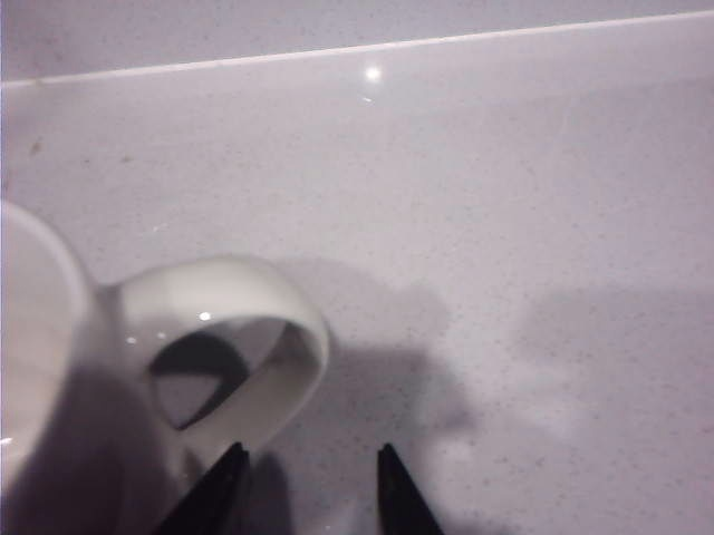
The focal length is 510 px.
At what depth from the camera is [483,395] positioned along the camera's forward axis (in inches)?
6.54

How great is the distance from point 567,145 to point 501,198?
0.187 ft

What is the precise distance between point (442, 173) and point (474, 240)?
0.148 feet

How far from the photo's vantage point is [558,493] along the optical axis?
0.146m

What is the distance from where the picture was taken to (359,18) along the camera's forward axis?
0.304 meters

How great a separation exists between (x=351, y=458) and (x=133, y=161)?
0.583 ft

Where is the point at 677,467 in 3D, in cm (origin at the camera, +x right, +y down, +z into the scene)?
(9.3, 6.0, 15.1)

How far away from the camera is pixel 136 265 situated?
0.661 ft

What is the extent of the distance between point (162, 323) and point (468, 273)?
13.4 centimetres

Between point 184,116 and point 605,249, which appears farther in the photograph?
point 184,116

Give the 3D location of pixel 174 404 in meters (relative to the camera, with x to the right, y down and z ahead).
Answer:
(-0.060, 0.044, 0.163)

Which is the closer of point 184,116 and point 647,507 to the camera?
point 647,507

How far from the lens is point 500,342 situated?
7.05 inches

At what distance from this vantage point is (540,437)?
157 millimetres

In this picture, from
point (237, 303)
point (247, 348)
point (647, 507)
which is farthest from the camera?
point (247, 348)

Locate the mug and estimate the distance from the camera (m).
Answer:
(68, 380), 0.072 m

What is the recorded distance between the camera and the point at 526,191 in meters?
0.233

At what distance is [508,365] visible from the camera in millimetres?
173
